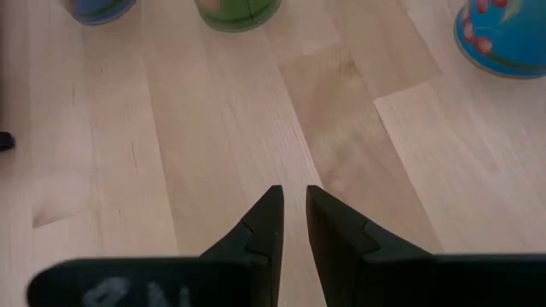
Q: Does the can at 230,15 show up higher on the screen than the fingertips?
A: yes
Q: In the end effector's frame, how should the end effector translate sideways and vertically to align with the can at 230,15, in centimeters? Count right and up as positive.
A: [-4.1, 7.8]
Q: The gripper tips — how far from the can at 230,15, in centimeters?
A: 14.9
